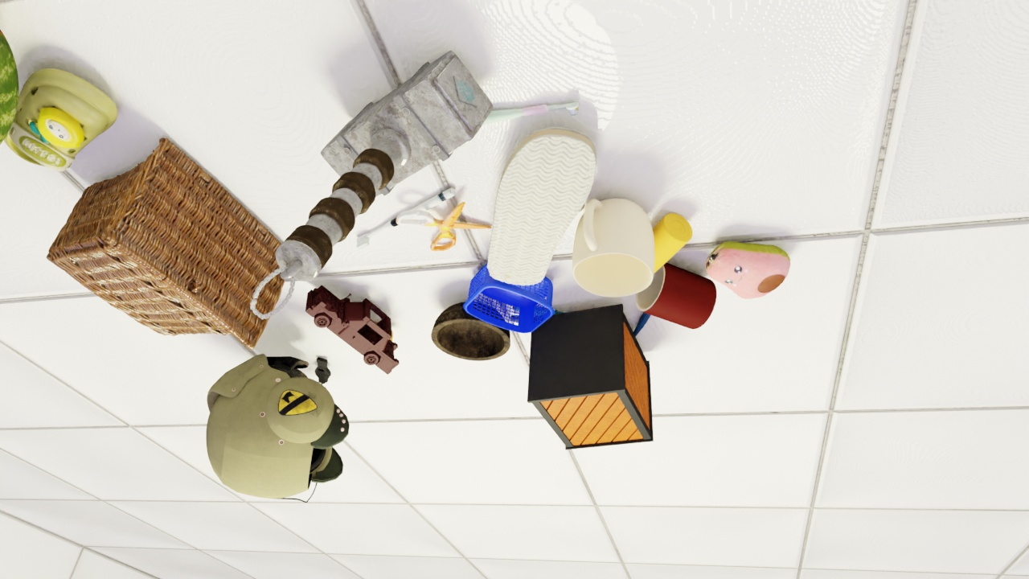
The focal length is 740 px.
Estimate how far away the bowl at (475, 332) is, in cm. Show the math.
Edge pixels: (438, 317), (502, 355)
Actual size ≈ 11.5 cm
Apparent size = √((502 − 438)² + (355 − 317)²) = 74 px
Distance = focal length × actual size / apparent size = 740 × 11.5 / 74 = 115.0 cm
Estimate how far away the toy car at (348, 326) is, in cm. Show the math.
Edge pixels: (307, 294), (398, 363)
Actual size ≈ 17.7 cm
Apparent size = √((398 − 307)² + (363 − 294)²) = 114 px
Distance = focal length × actual size / apparent size = 740 × 17.7 / 114 = 114.9 cm
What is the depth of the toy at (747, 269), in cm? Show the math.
Edge pixels: (705, 264), (789, 272)
Actual size ≈ 10.9 cm
Apparent size = √((789 − 705)² + (272 − 264)²) = 84 px
Distance = focal length × actual size / apparent size = 740 × 10.9 / 84 = 96.0 cm
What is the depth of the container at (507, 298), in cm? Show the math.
Edge pixels: (468, 292), (554, 310)
Actual size ≈ 12.6 cm
Apparent size = √((554 − 468)² + (310 − 292)²) = 88 px
Distance = focal length × actual size / apparent size = 740 × 12.6 / 88 = 106.0 cm
